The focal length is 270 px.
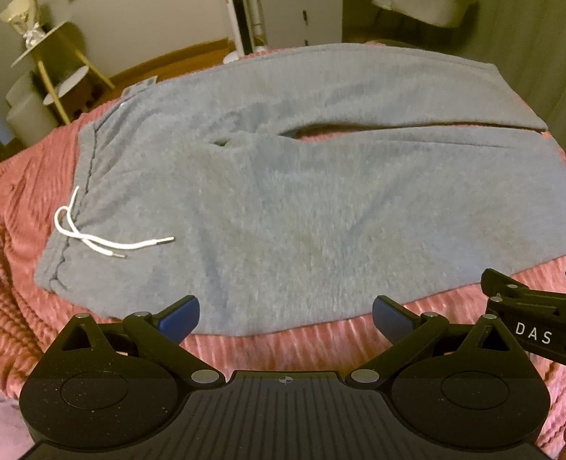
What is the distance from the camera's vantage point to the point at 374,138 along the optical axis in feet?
1.107

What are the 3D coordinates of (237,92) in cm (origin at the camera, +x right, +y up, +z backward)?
(-7.7, 23.0, -41.0)

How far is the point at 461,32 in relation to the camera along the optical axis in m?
0.998

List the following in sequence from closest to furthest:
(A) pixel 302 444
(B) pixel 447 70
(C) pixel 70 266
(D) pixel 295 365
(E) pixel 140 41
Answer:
(A) pixel 302 444
(D) pixel 295 365
(C) pixel 70 266
(B) pixel 447 70
(E) pixel 140 41

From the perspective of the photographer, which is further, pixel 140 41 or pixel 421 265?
pixel 140 41

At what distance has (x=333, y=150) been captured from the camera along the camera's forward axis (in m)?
0.334

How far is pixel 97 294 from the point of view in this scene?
260mm

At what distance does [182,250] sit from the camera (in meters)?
0.292

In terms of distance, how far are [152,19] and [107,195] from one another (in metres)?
1.655

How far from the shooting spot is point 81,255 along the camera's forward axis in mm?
296

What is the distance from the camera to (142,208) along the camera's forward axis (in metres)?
0.320

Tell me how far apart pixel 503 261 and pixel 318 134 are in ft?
0.990

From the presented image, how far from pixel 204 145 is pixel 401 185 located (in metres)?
0.253

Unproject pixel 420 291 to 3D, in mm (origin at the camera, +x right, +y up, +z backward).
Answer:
(138, -62, -245)

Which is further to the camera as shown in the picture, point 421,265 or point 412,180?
point 412,180

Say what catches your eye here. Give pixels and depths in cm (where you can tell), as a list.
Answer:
- pink ribbed bedspread [284,348]: 24.6 cm
- white drawstring [103,239]: 30.4 cm
- yellow-legged side table [44,73]

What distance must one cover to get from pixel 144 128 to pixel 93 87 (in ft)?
5.768

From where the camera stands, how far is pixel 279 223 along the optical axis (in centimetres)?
29.3
